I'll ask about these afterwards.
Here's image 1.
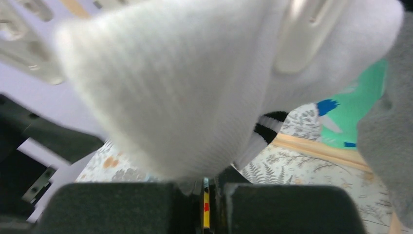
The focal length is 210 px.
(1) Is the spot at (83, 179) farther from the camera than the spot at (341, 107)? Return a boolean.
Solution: True
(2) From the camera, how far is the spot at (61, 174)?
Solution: 78.0 cm.
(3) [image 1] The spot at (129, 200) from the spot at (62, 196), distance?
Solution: 1.1 cm.
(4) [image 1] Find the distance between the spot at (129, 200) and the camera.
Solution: 3.2 cm.
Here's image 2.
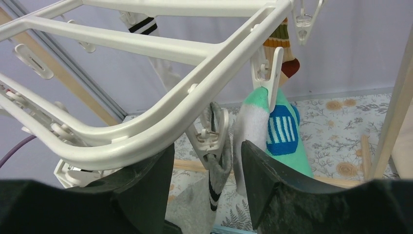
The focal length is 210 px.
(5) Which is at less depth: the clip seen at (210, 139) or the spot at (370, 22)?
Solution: The clip seen at (210, 139).
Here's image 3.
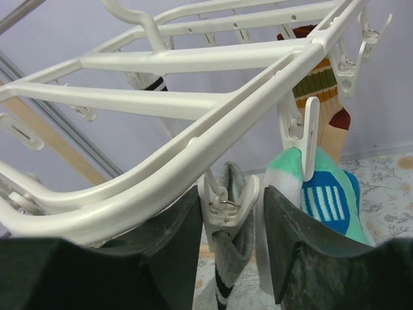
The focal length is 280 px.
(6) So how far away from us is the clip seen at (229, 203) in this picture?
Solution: 14.0 cm.
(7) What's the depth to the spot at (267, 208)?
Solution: 12.9 cm.
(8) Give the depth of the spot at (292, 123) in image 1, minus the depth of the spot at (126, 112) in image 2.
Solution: -51.5 cm.
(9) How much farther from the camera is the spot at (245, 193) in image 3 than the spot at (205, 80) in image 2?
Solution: 2.6 cm.
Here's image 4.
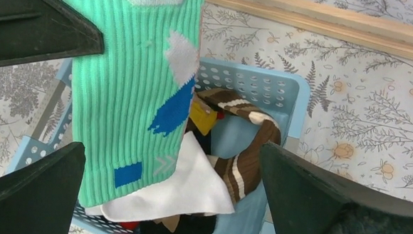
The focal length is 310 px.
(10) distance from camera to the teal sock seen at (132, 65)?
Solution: 16.9 cm.
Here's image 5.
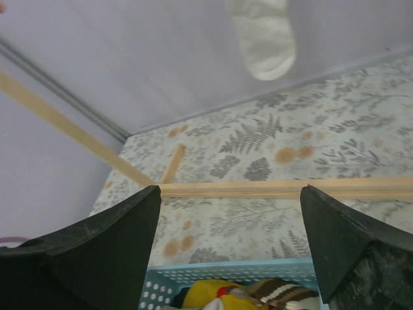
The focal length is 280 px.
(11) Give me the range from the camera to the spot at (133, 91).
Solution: 80.9 cm.
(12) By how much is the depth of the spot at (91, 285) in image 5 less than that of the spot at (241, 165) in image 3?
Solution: 73.6 cm.
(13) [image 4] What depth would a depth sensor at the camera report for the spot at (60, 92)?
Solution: 37.5 cm.
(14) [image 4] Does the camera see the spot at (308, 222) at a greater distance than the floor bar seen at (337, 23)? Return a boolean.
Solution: False
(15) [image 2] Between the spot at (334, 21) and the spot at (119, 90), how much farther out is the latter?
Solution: 40.1 cm.
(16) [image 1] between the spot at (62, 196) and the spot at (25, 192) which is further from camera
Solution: The spot at (25, 192).
